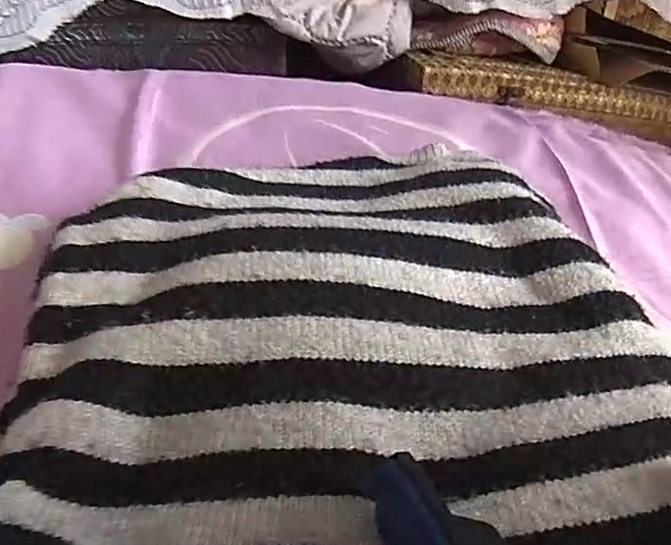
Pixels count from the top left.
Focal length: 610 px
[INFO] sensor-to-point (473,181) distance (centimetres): 22.2
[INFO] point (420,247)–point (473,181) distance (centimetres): 5.4
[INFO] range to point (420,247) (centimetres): 18.3
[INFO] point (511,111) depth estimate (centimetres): 37.7
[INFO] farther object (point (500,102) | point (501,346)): point (500,102)
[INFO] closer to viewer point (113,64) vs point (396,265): point (396,265)
